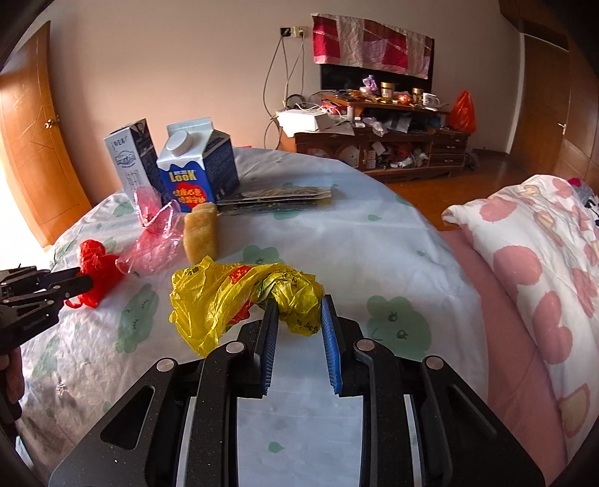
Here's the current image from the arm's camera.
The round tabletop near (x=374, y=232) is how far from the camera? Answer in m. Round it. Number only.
0.21
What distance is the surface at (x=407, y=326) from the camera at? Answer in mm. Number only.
141
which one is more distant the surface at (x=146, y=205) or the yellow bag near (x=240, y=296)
surface at (x=146, y=205)
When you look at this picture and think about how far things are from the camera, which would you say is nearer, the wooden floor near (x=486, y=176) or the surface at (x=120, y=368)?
surface at (x=120, y=368)
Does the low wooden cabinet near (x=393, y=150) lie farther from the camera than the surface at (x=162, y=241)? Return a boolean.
true
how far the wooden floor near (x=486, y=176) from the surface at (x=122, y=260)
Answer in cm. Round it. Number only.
267
